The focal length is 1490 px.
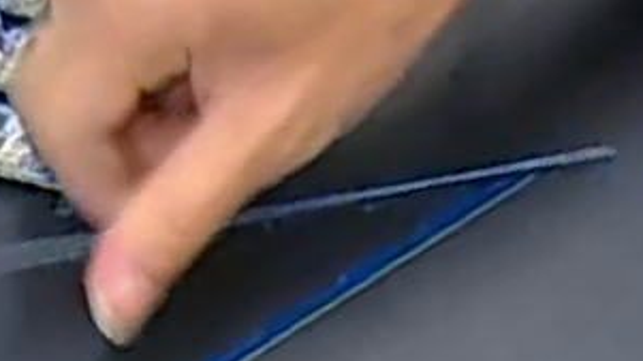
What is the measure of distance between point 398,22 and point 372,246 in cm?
7.1

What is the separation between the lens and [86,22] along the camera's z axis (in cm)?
31.3

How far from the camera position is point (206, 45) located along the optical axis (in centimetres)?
31.0

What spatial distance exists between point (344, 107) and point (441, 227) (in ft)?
0.199

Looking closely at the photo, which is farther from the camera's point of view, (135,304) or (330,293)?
(330,293)

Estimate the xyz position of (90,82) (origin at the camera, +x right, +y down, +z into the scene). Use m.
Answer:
(-0.049, -0.021, 0.316)

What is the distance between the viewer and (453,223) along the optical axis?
377 mm

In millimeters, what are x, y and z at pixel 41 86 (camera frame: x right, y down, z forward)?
(-61, -21, 330)

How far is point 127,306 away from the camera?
12.50 inches

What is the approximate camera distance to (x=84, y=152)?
326mm

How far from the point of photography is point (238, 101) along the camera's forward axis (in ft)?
1.042

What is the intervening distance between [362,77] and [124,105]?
0.170ft

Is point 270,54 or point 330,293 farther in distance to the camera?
point 330,293

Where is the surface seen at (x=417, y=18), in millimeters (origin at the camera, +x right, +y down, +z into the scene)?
(21, -36, 326)

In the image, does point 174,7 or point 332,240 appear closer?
point 174,7

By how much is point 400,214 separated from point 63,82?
0.314 feet

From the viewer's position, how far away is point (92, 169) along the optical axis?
32.9 cm

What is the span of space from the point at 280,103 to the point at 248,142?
1.1 cm

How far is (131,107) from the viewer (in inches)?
12.64

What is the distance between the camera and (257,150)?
32.3cm

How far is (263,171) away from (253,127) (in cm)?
1.1
